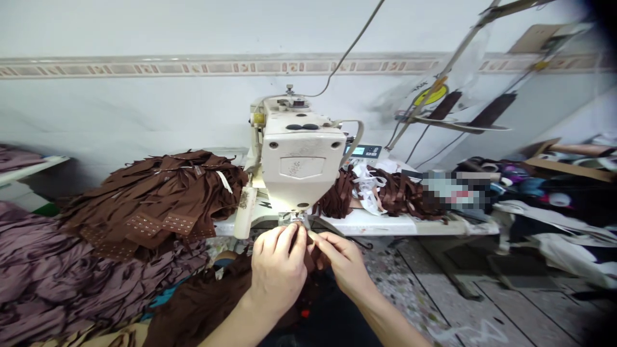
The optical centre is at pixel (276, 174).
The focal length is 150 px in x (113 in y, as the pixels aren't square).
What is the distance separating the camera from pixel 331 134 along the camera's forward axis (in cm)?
14.4

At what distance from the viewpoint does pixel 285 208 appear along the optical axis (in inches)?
9.59

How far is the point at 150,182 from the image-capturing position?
44.6 centimetres

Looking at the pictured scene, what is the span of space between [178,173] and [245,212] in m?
0.39

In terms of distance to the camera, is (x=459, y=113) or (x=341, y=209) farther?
(x=459, y=113)

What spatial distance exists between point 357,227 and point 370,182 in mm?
226

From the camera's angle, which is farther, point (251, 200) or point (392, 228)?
point (392, 228)

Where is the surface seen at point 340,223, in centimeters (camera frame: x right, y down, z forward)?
(19.2, 19.7, 45.6)

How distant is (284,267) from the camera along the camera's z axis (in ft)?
0.73

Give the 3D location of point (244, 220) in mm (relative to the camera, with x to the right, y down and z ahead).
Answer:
(-44, 84, 208)

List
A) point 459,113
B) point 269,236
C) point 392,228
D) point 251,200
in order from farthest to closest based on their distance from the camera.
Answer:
point 459,113, point 392,228, point 269,236, point 251,200

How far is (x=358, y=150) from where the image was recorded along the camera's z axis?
2.208ft

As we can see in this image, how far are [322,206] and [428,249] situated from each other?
1.21 metres

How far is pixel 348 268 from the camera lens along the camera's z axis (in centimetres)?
23.4

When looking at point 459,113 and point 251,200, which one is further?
point 459,113

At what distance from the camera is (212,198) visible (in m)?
0.42

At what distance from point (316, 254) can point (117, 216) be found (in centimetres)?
47.9

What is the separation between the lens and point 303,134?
0.14 m

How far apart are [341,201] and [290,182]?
0.37 meters

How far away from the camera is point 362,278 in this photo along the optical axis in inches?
9.21

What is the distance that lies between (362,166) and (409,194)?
0.19 metres

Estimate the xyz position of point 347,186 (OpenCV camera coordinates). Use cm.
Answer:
(24.8, 5.8, 53.1)

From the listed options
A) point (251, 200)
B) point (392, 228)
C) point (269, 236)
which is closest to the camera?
point (251, 200)
